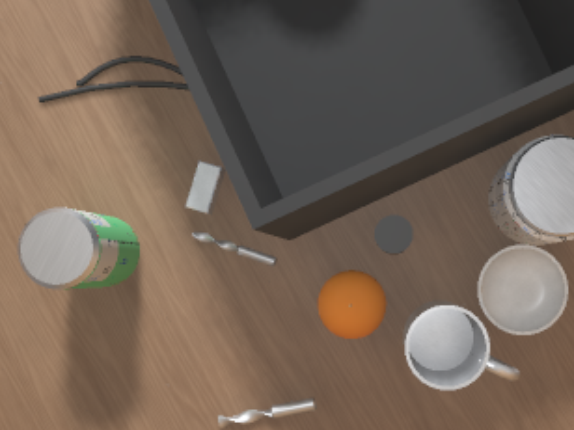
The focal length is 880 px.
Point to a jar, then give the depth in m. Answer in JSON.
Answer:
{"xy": [550, 190], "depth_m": 0.670}

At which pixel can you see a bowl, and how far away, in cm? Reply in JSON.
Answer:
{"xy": [522, 289], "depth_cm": 79.5}

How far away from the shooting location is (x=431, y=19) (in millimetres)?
822

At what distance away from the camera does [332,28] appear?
832 millimetres

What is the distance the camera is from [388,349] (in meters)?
0.81

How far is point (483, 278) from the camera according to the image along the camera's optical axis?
0.79 metres

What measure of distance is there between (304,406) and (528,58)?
1.261 ft

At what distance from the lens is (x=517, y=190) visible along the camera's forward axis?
0.67m

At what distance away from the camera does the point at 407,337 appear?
0.70m

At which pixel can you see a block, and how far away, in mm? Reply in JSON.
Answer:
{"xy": [205, 187], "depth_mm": 817}

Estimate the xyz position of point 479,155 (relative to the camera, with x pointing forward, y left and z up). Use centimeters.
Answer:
(81.1, -18.0, 5.6)

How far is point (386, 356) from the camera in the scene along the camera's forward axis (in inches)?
31.89

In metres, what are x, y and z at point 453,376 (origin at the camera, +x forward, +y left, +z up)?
(0.743, -0.143, -0.139)

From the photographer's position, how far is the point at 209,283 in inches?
32.83
